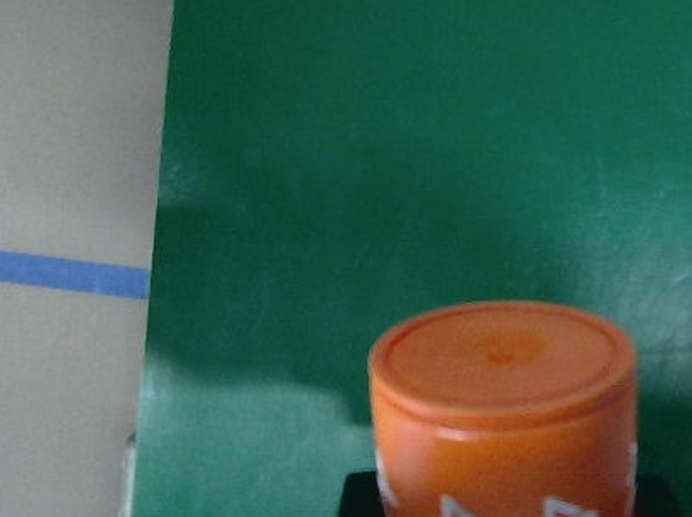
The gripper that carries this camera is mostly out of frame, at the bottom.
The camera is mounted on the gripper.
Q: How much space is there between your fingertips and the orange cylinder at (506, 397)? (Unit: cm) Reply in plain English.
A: I estimate 4.8 centimetres.
